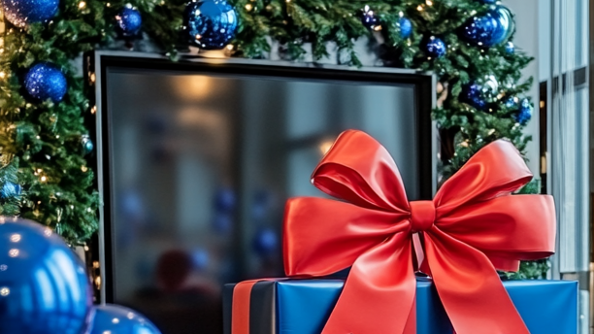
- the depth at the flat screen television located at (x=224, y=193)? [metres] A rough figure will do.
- 4.33 m
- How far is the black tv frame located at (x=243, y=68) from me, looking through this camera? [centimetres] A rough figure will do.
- 430 cm
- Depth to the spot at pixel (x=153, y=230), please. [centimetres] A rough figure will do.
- 424 cm
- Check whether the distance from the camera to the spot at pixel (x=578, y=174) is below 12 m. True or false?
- True
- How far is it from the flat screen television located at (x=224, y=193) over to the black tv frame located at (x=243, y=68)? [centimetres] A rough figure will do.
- 35 cm
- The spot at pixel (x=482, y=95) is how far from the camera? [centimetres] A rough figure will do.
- 453 cm
